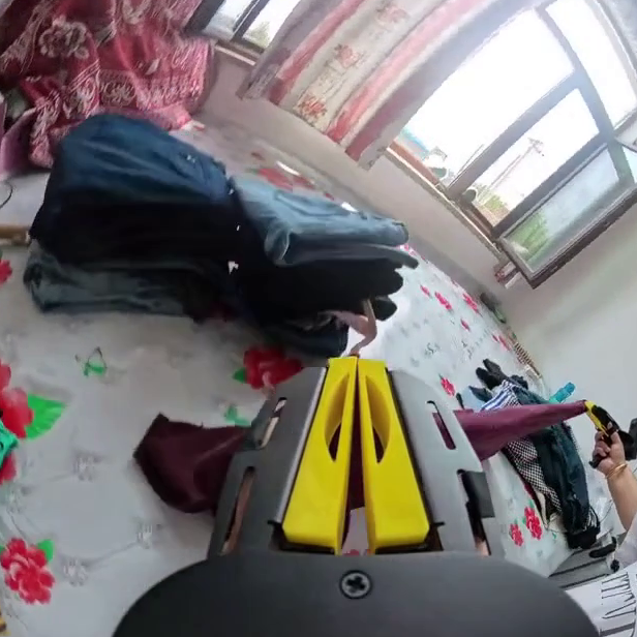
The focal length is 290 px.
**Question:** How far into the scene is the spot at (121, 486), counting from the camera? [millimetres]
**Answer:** 305 mm.

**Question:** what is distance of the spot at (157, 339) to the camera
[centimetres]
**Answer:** Roughly 49.3 cm.

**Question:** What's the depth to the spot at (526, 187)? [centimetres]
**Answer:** 187.2 cm or so.

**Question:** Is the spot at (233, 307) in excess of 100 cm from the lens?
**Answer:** no

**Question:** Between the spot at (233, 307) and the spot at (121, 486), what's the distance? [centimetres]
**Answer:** Best guess: 39.0 cm.

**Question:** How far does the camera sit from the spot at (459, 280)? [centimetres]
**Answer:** It's about 209.1 cm away.

